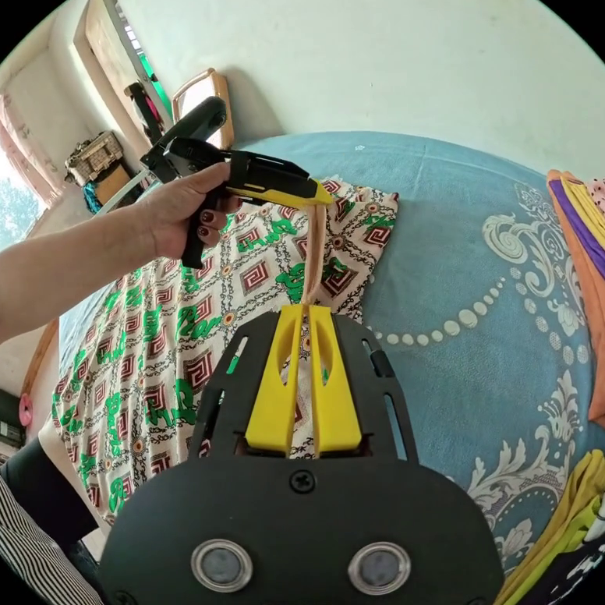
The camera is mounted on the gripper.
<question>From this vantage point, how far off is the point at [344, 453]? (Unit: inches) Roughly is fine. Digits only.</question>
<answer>2</answer>
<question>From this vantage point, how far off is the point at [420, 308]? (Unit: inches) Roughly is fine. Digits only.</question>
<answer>9</answer>
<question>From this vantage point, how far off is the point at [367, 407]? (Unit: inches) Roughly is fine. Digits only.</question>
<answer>3</answer>
